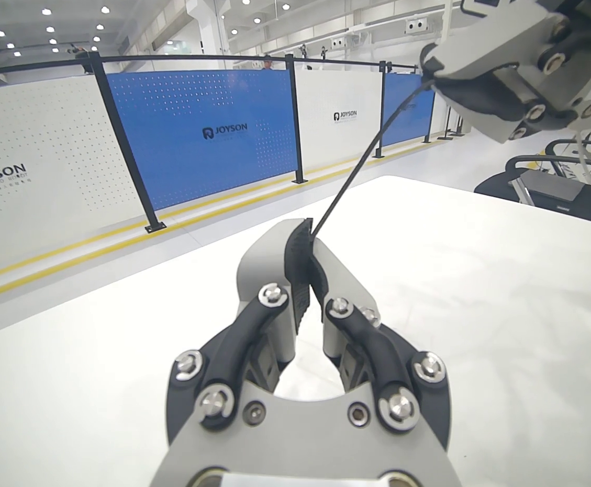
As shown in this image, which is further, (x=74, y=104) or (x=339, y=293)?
(x=74, y=104)

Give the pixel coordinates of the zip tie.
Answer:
(356, 169)

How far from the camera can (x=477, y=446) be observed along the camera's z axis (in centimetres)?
17.2

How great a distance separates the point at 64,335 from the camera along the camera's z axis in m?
0.300

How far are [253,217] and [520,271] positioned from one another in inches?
75.38

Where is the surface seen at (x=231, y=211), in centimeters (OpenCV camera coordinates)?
(-56.6, -28.7, 224.9)

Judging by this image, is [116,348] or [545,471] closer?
[545,471]

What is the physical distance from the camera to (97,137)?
1605 millimetres

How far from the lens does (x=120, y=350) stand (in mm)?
276

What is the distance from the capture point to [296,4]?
15.434ft

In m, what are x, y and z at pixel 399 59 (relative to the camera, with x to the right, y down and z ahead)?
(2.000, -3.564, 4.562)

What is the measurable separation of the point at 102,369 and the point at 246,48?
657.6 cm

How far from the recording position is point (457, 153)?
3.190 meters

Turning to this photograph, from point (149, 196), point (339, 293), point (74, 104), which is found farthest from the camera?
point (149, 196)

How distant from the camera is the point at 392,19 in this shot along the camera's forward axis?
14.242ft

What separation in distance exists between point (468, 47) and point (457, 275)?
30.3 cm

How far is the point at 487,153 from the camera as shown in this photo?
302.0 cm

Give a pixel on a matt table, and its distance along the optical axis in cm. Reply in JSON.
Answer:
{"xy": [488, 328], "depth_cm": 25.9}

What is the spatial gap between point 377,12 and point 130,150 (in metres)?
5.304
